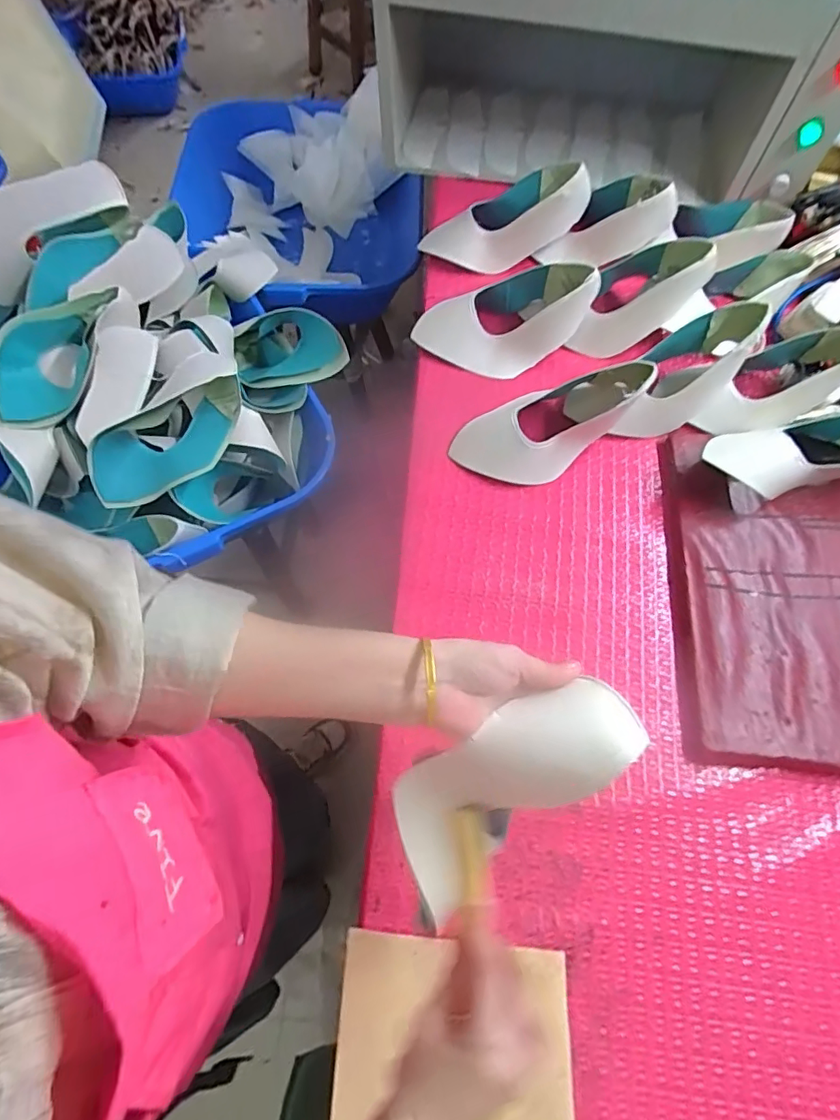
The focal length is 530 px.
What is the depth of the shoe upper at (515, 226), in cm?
80.1
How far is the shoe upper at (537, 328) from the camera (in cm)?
71.9
